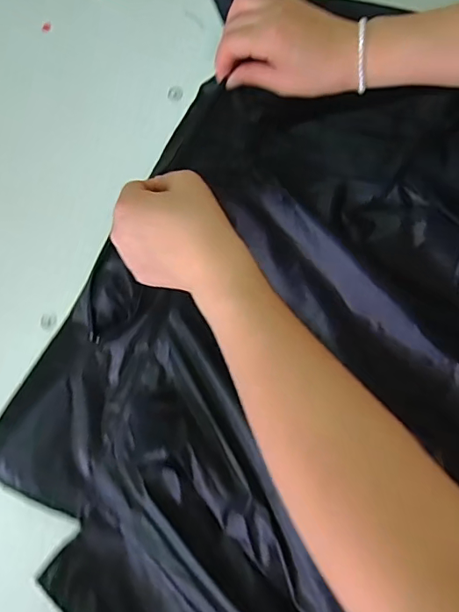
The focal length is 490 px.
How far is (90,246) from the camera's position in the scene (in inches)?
22.86

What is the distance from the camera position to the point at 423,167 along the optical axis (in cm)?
41.5

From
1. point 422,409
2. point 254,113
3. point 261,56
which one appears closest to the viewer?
point 261,56

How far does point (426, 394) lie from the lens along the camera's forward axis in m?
0.434

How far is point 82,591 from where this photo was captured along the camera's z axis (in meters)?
0.419

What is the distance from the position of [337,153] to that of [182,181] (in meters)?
0.150

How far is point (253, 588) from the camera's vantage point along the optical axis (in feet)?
1.396

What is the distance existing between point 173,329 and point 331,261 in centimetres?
14.4

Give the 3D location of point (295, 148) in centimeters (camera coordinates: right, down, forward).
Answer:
(5.8, -14.1, 41.0)

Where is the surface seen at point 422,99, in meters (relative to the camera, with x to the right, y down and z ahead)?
(0.157, -0.169, 0.370)

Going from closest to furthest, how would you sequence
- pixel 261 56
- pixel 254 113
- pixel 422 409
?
pixel 261 56 → pixel 254 113 → pixel 422 409

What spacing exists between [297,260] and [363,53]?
0.573 ft

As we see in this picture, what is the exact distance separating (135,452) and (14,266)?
283mm

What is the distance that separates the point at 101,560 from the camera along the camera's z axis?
1.400 feet

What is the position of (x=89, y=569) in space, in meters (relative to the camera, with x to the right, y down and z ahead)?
(-0.107, 0.192, 0.423)

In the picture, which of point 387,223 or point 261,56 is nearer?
point 261,56

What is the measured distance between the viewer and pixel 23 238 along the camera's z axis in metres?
0.576

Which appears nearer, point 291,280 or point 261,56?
point 261,56

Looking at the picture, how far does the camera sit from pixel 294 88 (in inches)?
14.31

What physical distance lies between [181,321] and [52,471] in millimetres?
154

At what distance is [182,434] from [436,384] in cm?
20.8

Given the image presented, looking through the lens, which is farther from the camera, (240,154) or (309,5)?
(240,154)

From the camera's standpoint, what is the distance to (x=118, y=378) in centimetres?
42.7
